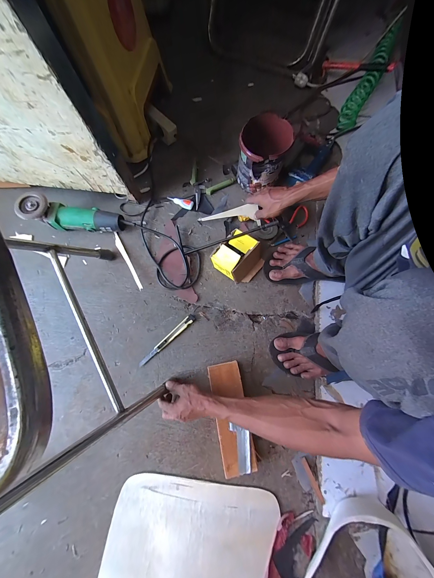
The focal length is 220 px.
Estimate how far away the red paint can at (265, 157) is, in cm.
64.1
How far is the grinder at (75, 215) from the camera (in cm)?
61.9
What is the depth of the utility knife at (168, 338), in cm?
57.8
